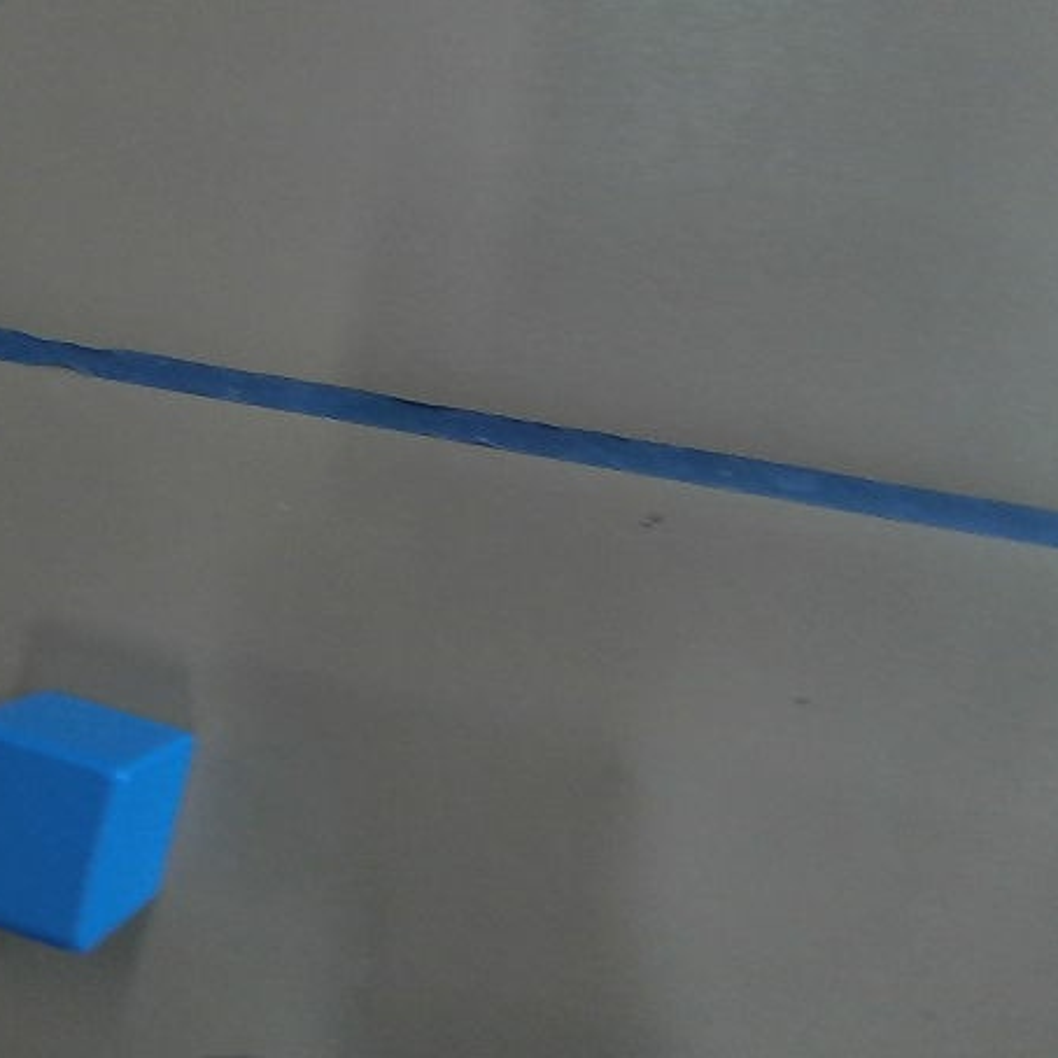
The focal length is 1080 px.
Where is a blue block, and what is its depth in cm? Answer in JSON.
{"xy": [57, 788], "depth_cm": 26.8}
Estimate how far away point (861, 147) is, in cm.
30.1
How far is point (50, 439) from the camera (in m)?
0.324
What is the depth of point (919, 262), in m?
0.299
